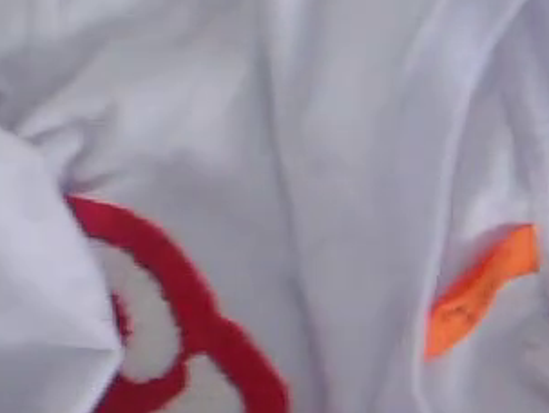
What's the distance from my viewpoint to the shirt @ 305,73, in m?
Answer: Somewhere near 0.256 metres.
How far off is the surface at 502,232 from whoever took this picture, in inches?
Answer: The depth is 9.8 inches.
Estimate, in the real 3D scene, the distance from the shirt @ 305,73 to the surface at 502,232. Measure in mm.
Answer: Roughly 71 millimetres.
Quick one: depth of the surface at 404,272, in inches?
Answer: I'd say 9.9 inches.
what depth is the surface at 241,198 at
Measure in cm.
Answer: It's about 25.4 centimetres away.
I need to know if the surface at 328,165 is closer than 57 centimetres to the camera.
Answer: yes
